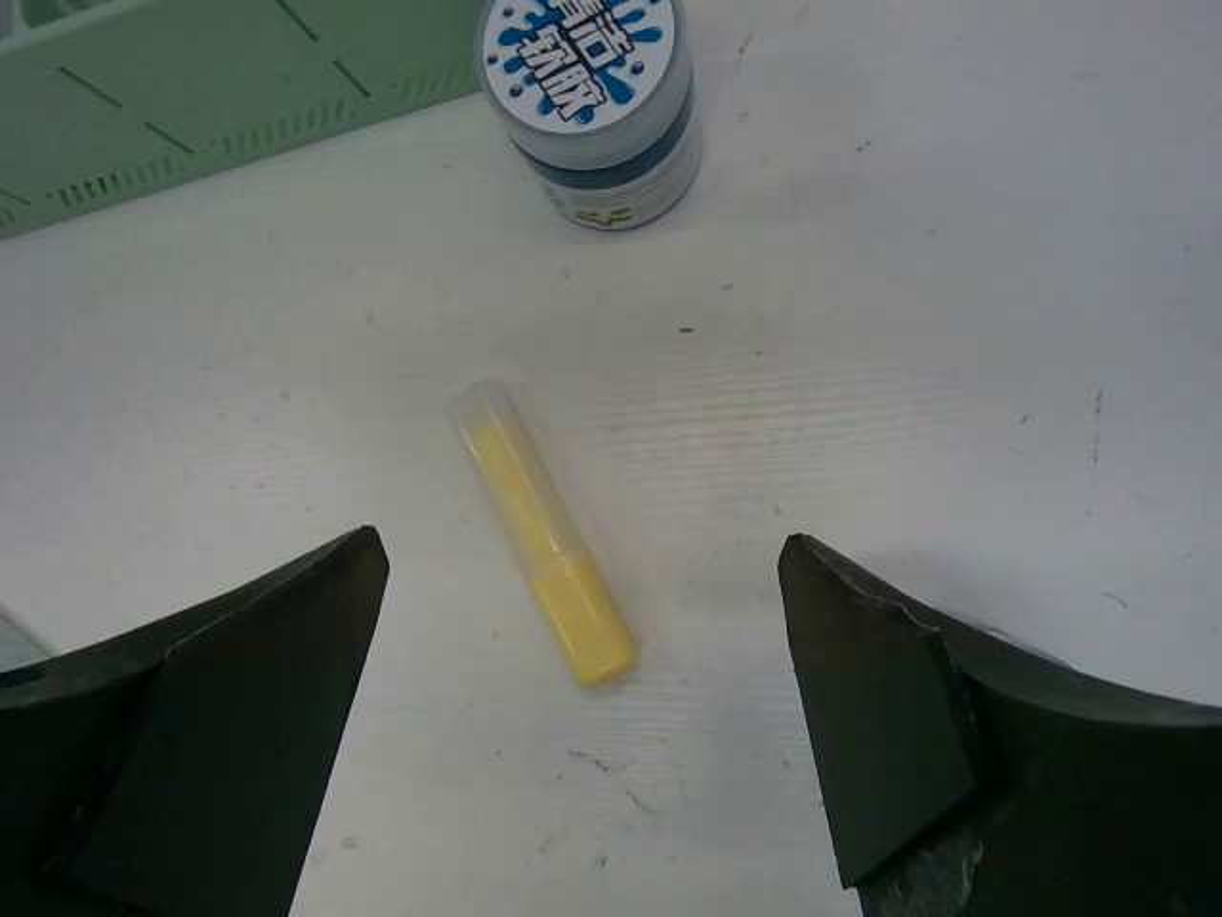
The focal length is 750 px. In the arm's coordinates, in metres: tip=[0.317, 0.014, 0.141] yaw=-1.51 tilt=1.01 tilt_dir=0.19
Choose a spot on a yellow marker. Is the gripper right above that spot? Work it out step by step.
Yellow marker: pixel (541, 560)
Spot straight below the gripper: (662, 553)
Gap right in the image ~ -0.041 m
Gap up in the image ~ -0.002 m
Image right, in the arm's axes = (cos(yaw), sin(yaw)) = (cos(-1.51), sin(-1.51)) = (0.061, -0.998)
Image up, in the arm's axes = (-sin(yaw), cos(yaw)) = (0.998, 0.061)
Move = gap right * image right + gap up * image up = -0.041 * (0.061, -0.998) + (-0.002) * (0.998, 0.061) = (-0.004, 0.041) m
Goal = tip + move = (0.317, 0.014) + (-0.004, 0.041) = (0.313, 0.055) m
Distance to move = sqrt((-0.004)**2 + 0.041**2) = 0.041 m
Lined up (within 0.02 m)? 0.041 >= 0.02, so no
